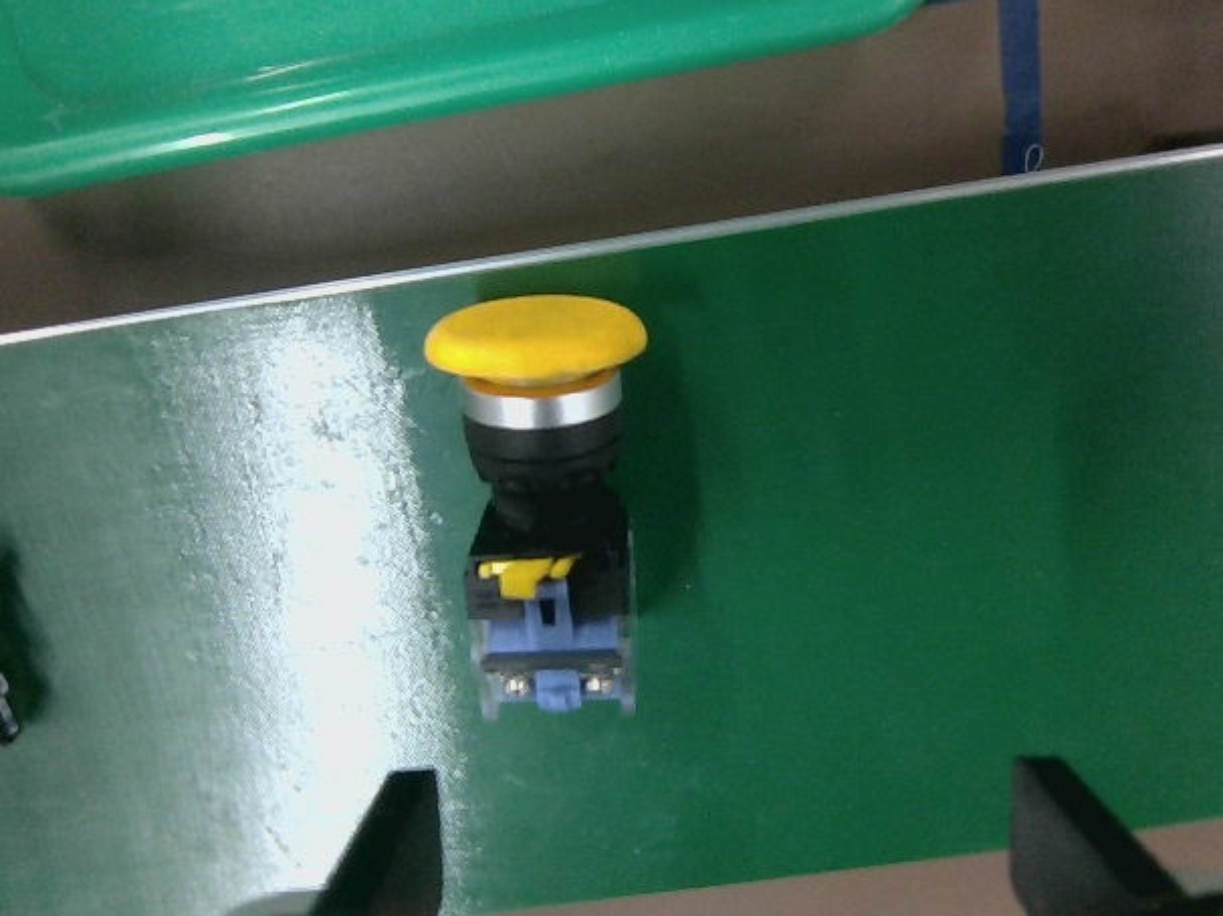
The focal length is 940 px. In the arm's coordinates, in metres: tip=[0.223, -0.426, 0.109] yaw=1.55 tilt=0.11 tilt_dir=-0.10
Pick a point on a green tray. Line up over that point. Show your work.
Green tray: pixel (142, 67)
Spot straight below the gripper: (705, 663)
Error right in the image ~ -0.138 m
Error up in the image ~ 0.136 m
Image right, in the arm's axes = (cos(yaw), sin(yaw)) = (cos(1.55), sin(1.55)) = (0.021, 1.000)
Image up, in the arm's axes = (-sin(yaw), cos(yaw)) = (-1.000, 0.021)
Move = error right * image right + error up * image up = -0.138 * (0.021, 1.000) + 0.136 * (-1.000, 0.021) = (-0.139, -0.135) m
Goal = tip + move = (0.223, -0.426) + (-0.139, -0.135) = (0.084, -0.561) m
Length of the move = sqrt((-0.139)**2 + (-0.135)**2) = 0.194 m
Already lined up (within 0.02 m)? 0.194 >= 0.02, so no
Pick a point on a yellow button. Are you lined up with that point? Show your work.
Yellow button: pixel (539, 339)
Spot straight below the gripper: (705, 663)
Error right in the image ~ -0.029 m
Error up in the image ~ 0.074 m
Image right, in the arm's axes = (cos(yaw), sin(yaw)) = (cos(1.55), sin(1.55)) = (0.021, 1.000)
Image up, in the arm's axes = (-sin(yaw), cos(yaw)) = (-1.000, 0.021)
Move = error right * image right + error up * image up = -0.029 * (0.021, 1.000) + 0.074 * (-1.000, 0.021) = (-0.075, -0.027) m
Goal = tip + move = (0.223, -0.426) + (-0.075, -0.027) = (0.148, -0.453) m
Length of the move = sqrt((-0.075)**2 + (-0.027)**2) = 0.080 m
Lined up (within 0.02 m)? 0.080 >= 0.02, so no
